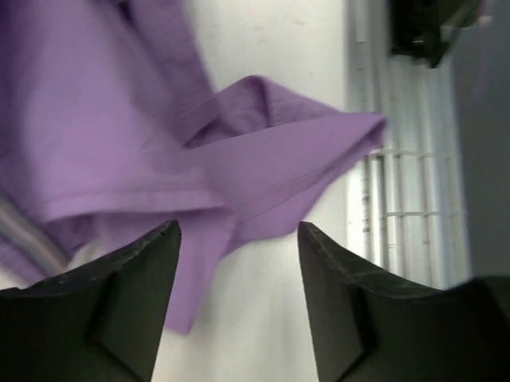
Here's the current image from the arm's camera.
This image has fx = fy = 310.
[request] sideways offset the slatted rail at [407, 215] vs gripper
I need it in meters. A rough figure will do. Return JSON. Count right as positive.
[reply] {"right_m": 0.17}
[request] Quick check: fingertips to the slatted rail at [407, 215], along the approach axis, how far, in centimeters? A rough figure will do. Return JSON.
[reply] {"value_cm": 11}
